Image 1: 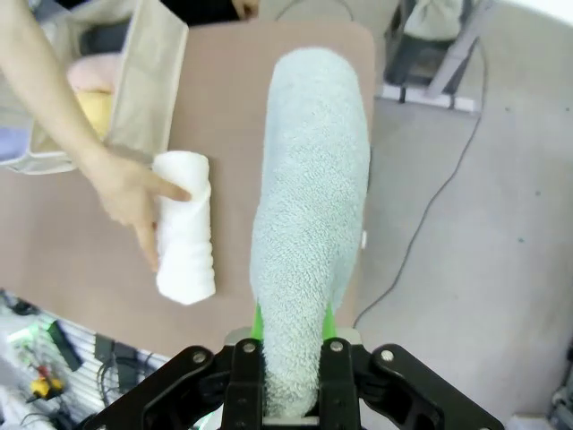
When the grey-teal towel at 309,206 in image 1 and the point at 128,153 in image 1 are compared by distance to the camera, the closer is the grey-teal towel at 309,206 in image 1.
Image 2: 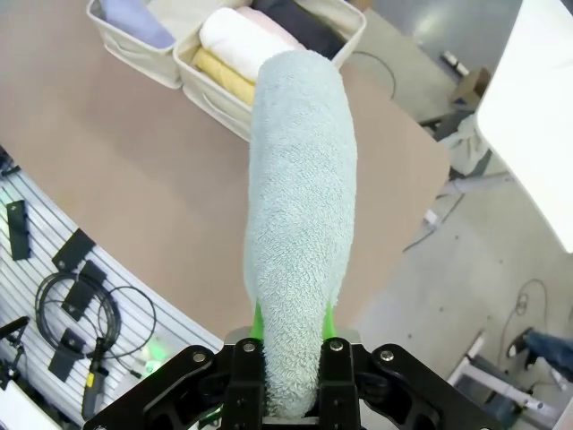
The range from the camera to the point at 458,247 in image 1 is 125.3 centimetres.
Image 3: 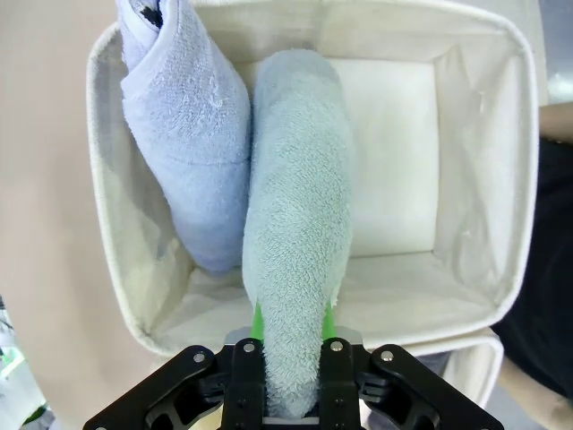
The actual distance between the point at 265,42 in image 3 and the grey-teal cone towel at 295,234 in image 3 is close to 17.5 centimetres.
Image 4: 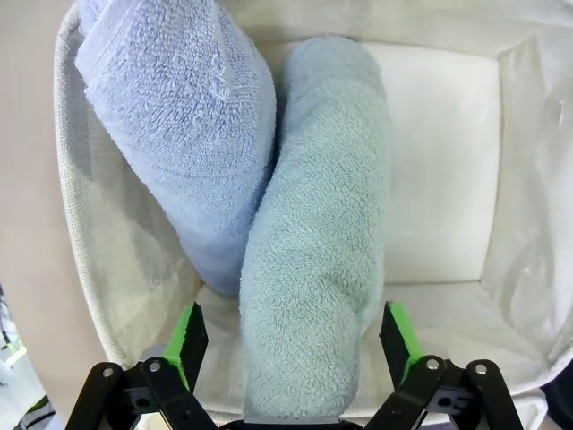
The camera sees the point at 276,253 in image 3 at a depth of 12.8 centimetres.
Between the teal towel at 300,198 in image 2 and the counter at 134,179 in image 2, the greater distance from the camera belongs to the counter.
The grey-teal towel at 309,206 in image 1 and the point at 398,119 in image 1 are 133.5 centimetres apart.
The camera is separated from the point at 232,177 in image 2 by 58.5 centimetres.
